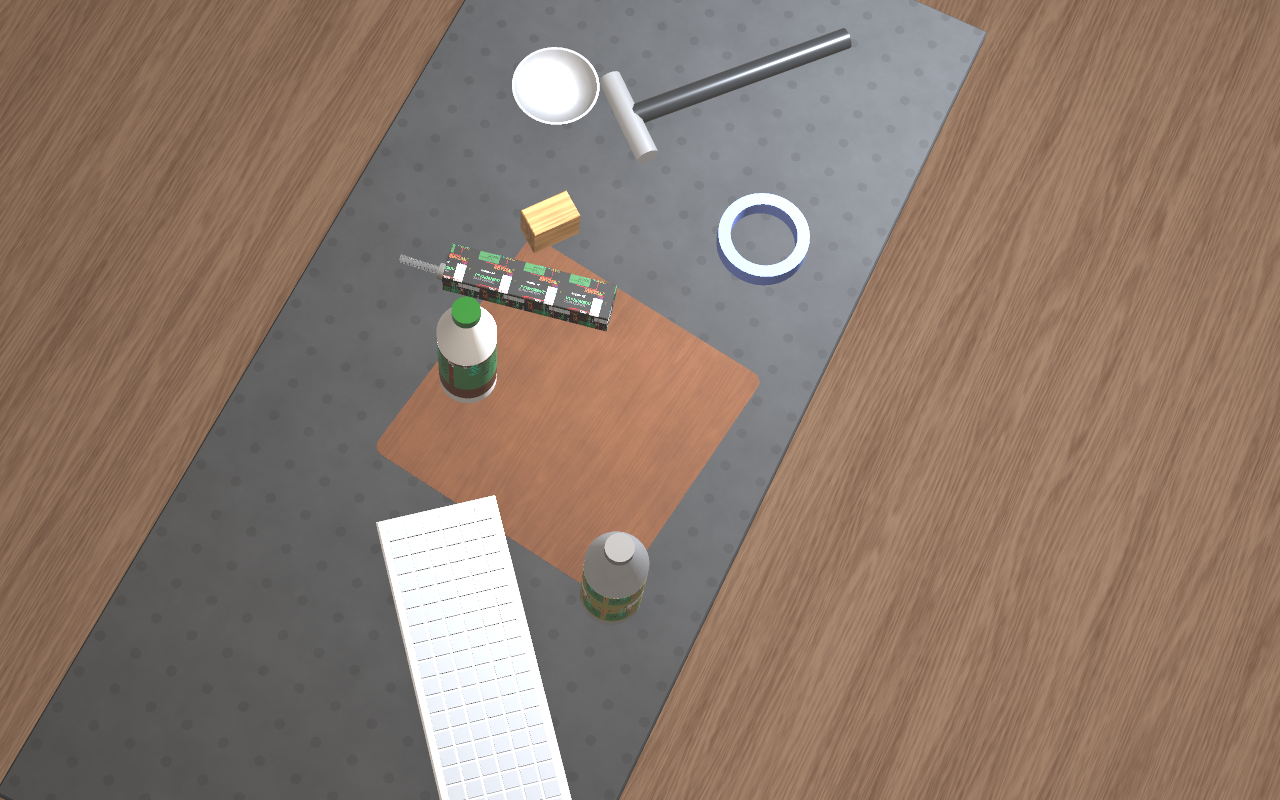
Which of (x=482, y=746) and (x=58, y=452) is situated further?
(x=58, y=452)

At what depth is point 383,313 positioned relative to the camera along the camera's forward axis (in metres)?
2.409

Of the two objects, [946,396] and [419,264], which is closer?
[419,264]

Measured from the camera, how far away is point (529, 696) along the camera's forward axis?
224.9cm

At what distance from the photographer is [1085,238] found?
340.6 cm

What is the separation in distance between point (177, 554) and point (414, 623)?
0.264 m

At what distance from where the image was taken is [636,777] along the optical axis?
120.50 inches

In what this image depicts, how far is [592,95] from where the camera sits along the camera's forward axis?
2.504 metres

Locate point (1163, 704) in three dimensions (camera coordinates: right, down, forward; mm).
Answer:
(758, 441, 3147)

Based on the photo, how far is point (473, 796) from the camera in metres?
2.209

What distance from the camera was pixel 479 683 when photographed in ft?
7.393

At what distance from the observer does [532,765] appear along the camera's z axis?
2227 mm

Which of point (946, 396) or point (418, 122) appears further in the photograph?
point (946, 396)

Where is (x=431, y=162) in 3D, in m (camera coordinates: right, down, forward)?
(-0.238, -0.271, 2.478)

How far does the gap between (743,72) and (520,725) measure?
80.4cm

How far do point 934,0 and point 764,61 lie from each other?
1103 millimetres

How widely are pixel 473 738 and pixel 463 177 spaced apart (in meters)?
0.648
